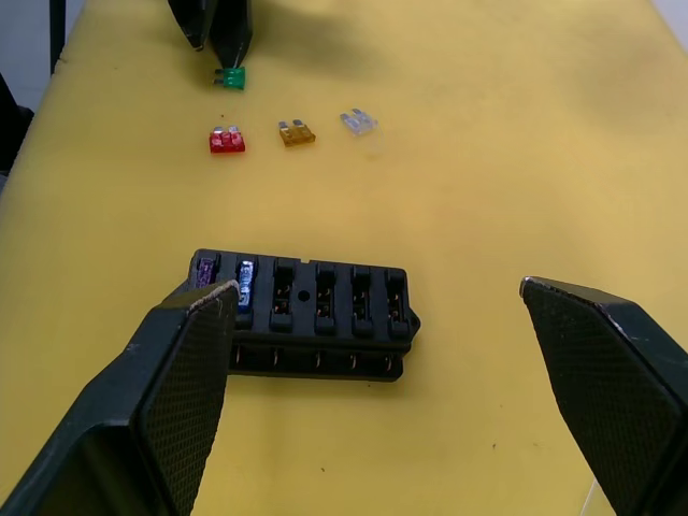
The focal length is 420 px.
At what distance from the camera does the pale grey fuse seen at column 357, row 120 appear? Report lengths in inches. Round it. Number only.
10

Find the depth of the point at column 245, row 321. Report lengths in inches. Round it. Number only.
6

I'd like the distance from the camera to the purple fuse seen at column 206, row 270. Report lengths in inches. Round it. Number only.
7

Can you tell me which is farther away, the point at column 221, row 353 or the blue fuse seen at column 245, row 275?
blue fuse seen at column 245, row 275

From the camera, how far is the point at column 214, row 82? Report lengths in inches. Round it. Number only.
10

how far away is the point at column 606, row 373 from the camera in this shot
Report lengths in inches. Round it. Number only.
3

